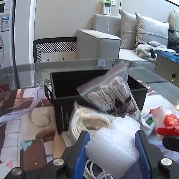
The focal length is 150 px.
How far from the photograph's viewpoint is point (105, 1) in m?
1.498

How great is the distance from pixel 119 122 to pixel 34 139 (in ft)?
0.561

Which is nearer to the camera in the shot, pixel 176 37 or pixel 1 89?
pixel 1 89

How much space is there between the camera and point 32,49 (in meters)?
1.385

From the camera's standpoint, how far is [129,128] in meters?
0.131

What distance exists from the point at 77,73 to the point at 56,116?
13.5cm

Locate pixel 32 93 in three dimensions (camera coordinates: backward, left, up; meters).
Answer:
(-0.380, 0.158, -0.008)

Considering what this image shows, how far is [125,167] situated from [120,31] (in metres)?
1.756

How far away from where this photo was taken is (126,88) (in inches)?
8.68

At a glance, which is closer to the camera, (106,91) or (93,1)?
(106,91)

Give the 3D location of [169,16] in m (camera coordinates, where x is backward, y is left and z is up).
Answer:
(-1.839, -1.224, 1.210)

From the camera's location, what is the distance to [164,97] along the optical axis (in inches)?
15.44

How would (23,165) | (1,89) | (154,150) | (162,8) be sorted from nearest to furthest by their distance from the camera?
(154,150) < (23,165) < (1,89) < (162,8)

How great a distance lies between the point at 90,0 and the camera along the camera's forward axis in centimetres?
151.8

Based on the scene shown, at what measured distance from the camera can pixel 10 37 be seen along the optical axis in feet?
3.237

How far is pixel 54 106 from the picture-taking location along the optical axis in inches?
9.03

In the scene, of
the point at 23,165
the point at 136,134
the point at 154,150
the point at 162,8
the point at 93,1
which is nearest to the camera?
the point at 154,150

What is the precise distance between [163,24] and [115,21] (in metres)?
0.594

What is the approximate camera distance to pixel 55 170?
0.236ft

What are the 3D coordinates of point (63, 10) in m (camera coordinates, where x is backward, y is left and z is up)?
(-1.499, 0.333, 0.921)

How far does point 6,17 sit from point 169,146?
123.1 cm

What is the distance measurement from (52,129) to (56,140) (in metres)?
0.029
